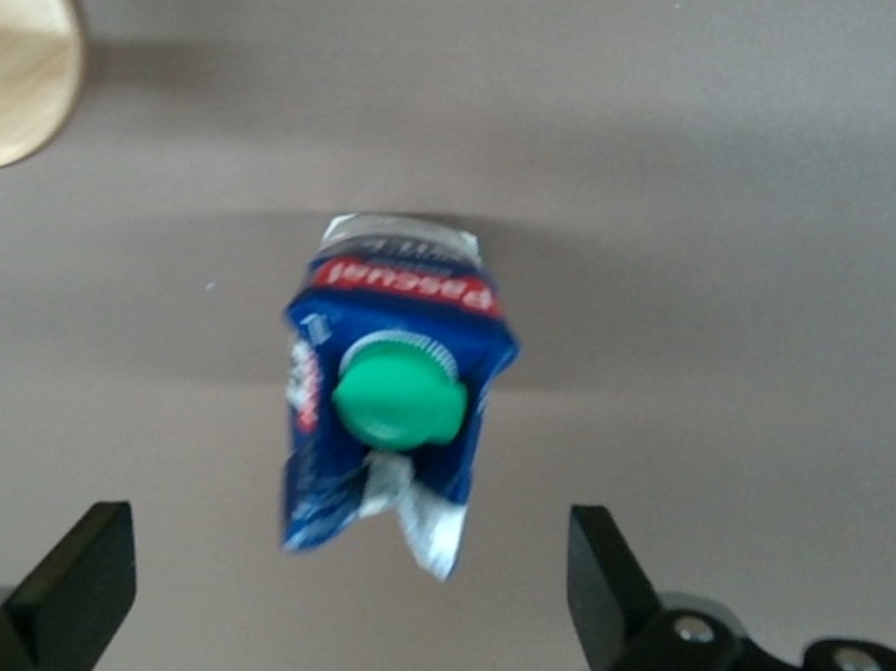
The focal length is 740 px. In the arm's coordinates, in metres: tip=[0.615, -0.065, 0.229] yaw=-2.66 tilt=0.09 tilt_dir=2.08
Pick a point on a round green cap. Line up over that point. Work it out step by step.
Round green cap: pixel (397, 399)
Going straight down, the gripper lands at: (360, 454)
Offset right in the image ~ 0.011 m
Offset up in the image ~ 0.018 m
Image right, in the arm's axes = (cos(yaw), sin(yaw)) = (cos(-2.66), sin(-2.66)) = (-0.886, -0.463)
Image up, in the arm's axes = (-sin(yaw), cos(yaw)) = (0.463, -0.886)
Move = offset right * image right + offset up * image up = 0.011 * (-0.886, -0.463) + 0.018 * (0.463, -0.886) = (-0.001, -0.021) m
New position = tip + move = (0.615, -0.065) + (-0.001, -0.021) = (0.614, -0.086) m
Distance to move = sqrt((-0.001)**2 + (-0.021)**2) = 0.021 m
Lined up to begin with (within 0.02 m)? 0.021 >= 0.02, so no
